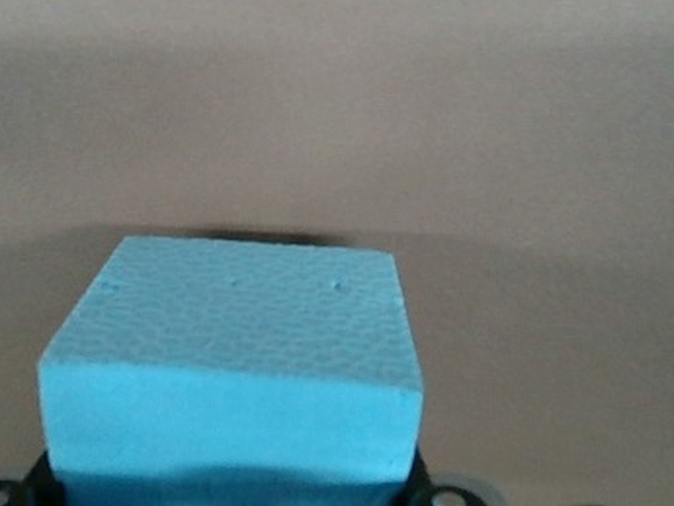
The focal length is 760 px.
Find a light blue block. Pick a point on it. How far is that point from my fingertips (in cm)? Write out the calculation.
Where the fingertips would meet: pixel (241, 456), depth ≈ 16.4 cm
Light blue block: pixel (233, 385), depth ≈ 11.5 cm
Ahead = object depth - fingertip depth = 11.5 - 16.4 = -4.9 cm
Right of the fingertips ≈ 0.2 cm
Down from the fingertips ≈ -3.0 cm
Total distance = √(ahead² + right² + down²) = √((-4.9)² + 0.2² + (-3.0)²) = 5.7 cm
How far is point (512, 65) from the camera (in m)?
0.17
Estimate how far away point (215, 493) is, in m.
0.12
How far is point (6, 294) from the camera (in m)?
0.19
